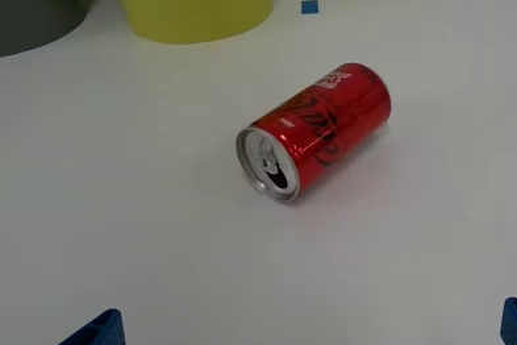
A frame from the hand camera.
1. How wide does the hand have to open to take the small red aluminium soda can?
4.9 cm
2. Give the true size of the small red aluminium soda can along its longest axis.
11.1 cm
3. i need the depth for the small red aluminium soda can
29.7 cm
